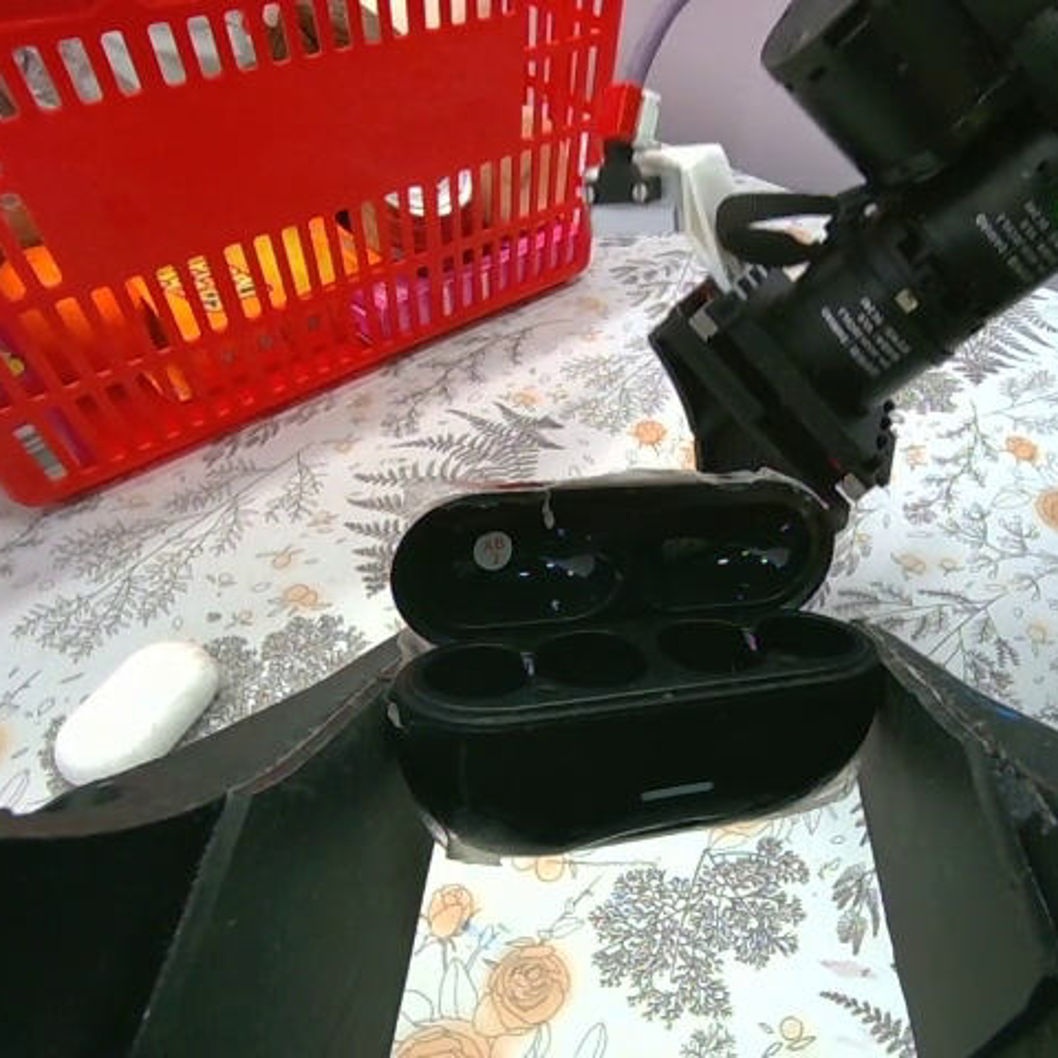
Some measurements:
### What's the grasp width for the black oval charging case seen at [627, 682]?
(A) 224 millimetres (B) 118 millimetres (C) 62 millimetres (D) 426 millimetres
(C)

